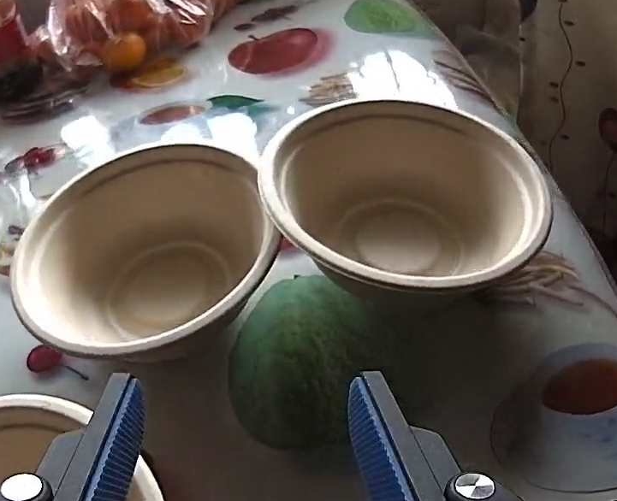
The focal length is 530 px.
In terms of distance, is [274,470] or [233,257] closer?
[274,470]

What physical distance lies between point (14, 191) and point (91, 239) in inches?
5.37

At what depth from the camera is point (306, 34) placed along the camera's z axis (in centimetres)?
45.7

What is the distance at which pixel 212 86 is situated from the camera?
415 millimetres

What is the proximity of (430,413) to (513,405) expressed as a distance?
1.40 inches

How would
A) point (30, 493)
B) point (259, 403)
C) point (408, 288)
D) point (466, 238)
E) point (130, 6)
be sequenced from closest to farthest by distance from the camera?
1. point (30, 493)
2. point (408, 288)
3. point (259, 403)
4. point (466, 238)
5. point (130, 6)

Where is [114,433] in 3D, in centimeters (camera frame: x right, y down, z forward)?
(-3.7, 3.6, 9.3)

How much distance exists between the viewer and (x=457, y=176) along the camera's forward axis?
26.4 cm

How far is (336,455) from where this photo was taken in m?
0.20

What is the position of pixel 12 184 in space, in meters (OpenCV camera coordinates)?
(-0.224, -0.051, 0.353)

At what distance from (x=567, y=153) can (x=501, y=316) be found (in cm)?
31.9

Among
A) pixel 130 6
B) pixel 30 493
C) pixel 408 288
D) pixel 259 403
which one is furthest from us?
pixel 130 6

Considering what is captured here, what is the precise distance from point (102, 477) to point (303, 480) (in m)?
0.13

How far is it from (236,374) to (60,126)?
0.972 ft

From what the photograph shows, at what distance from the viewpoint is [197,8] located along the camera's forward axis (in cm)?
46.2

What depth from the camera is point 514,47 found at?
64.6cm

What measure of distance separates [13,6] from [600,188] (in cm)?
60.2

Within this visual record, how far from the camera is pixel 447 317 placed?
0.24 metres

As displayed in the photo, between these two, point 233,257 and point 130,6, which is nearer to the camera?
point 233,257

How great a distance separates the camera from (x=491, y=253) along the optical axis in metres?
0.24

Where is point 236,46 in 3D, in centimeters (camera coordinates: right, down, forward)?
(-6.5, -19.4, 47.0)

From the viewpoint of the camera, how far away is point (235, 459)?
203 millimetres
